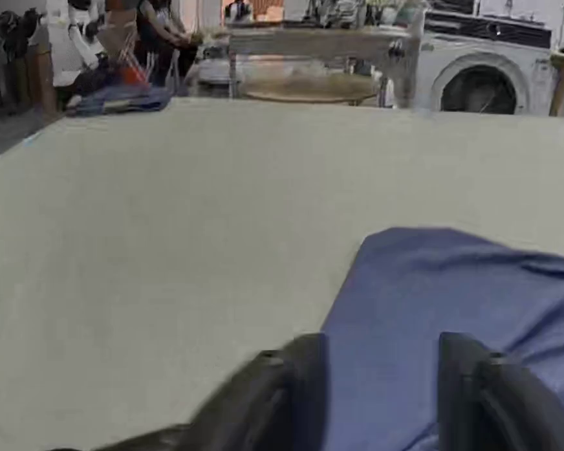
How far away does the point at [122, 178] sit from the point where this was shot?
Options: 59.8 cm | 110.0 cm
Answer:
59.8 cm
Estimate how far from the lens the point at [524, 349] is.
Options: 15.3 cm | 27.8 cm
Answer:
27.8 cm
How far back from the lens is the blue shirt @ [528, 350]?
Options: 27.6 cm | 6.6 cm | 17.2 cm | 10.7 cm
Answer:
27.6 cm
